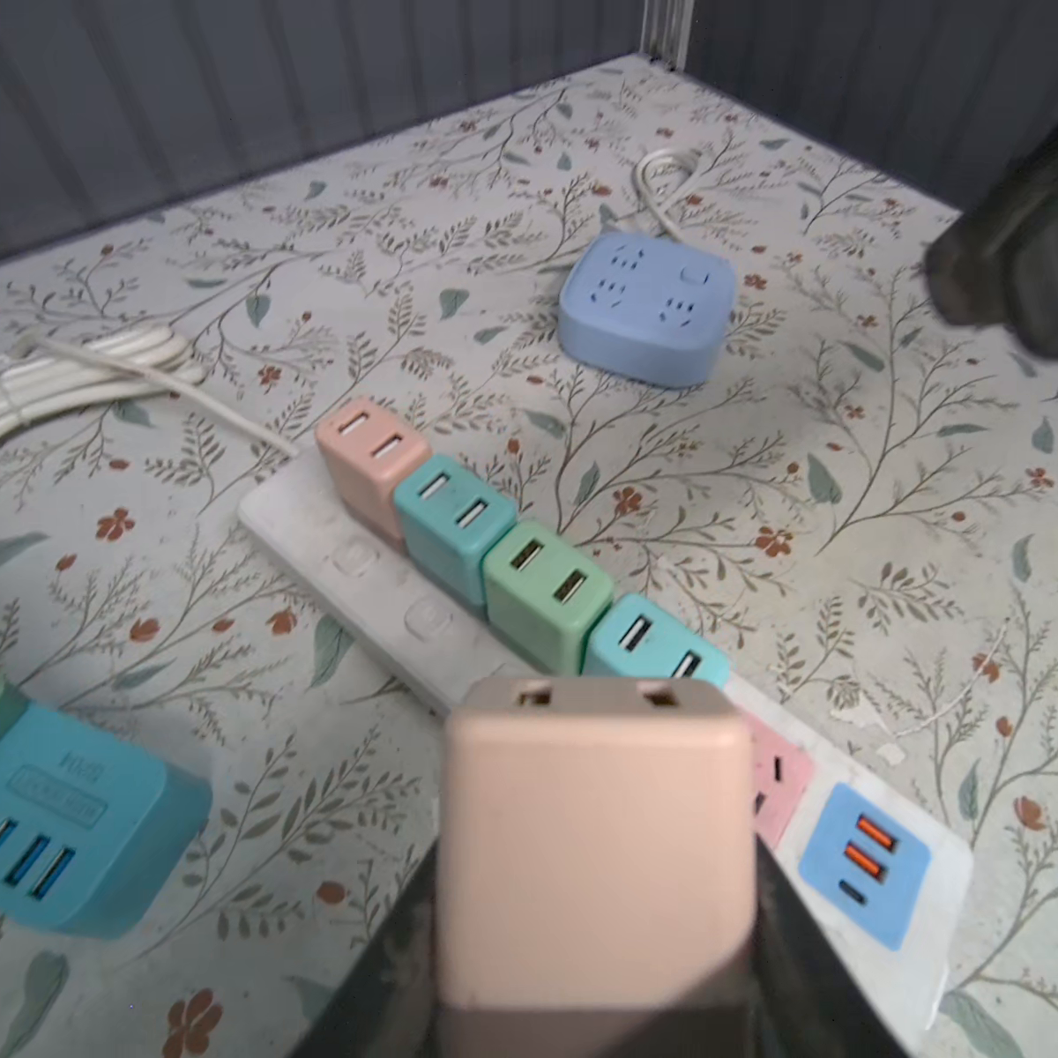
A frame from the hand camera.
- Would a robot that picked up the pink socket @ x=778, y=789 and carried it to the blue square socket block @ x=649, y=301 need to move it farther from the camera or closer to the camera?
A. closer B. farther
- B. farther
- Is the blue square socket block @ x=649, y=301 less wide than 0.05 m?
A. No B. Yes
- A. No
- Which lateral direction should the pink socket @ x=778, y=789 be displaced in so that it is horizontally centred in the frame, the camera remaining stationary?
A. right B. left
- B. left
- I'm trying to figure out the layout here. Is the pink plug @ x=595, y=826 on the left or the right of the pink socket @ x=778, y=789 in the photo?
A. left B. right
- A. left
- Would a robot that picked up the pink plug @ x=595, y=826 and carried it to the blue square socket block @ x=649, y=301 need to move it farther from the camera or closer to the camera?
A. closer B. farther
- B. farther
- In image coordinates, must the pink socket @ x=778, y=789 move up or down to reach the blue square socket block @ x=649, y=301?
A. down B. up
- B. up
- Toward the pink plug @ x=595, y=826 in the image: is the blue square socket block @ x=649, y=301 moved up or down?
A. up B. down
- B. down
